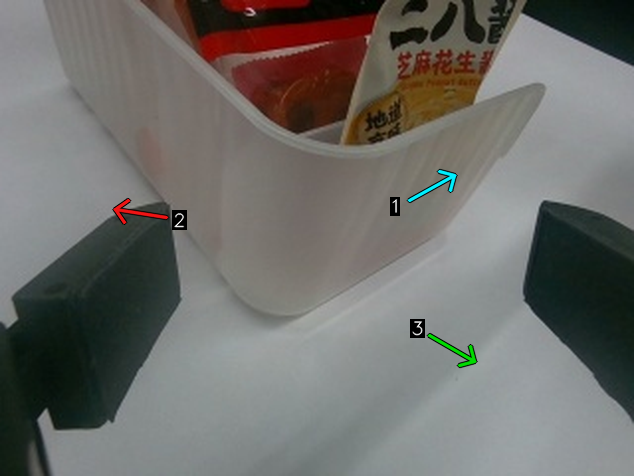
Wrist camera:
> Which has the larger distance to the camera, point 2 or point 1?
point 2
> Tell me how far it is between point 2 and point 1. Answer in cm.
15.0
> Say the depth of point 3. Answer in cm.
18.0
